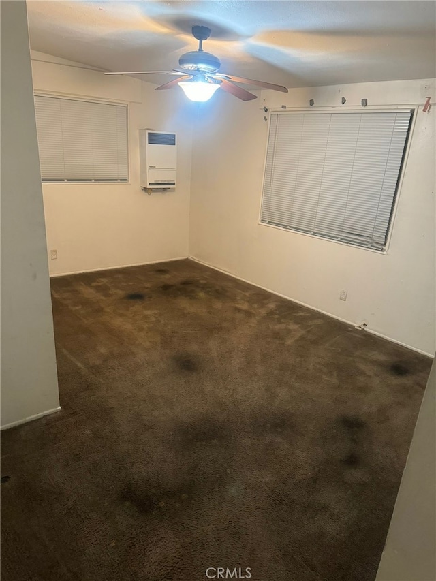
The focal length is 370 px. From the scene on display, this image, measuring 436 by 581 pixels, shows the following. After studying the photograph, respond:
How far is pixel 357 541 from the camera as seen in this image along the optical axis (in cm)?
176

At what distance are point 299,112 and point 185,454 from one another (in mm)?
3701

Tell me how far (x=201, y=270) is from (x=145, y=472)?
3760 mm

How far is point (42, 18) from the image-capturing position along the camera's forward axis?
2.77 meters

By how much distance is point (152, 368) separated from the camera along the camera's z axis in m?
3.00

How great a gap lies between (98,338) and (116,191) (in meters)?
2.42

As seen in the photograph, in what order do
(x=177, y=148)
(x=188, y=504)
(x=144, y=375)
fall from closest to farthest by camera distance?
(x=188, y=504), (x=144, y=375), (x=177, y=148)

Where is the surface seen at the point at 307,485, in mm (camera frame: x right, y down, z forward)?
(488, 1062, 2039)

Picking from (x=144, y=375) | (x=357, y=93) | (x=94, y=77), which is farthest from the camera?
(x=94, y=77)

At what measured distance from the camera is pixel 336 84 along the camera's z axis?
3754 millimetres

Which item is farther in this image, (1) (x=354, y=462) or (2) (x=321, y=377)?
(2) (x=321, y=377)

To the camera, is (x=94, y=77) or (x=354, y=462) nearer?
(x=354, y=462)

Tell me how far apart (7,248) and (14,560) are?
143cm

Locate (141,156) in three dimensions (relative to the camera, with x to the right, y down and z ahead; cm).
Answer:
(-104, -183, 509)

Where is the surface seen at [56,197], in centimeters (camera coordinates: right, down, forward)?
(-197, -114, 458)

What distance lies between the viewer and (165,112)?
514 cm

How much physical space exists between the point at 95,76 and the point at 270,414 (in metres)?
4.27

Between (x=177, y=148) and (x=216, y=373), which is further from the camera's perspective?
(x=177, y=148)

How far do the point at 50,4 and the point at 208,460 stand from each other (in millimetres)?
3014

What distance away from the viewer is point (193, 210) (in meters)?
5.79

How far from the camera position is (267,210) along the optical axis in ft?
15.5

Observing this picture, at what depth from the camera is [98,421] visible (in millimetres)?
2395

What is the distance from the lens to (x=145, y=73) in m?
2.77
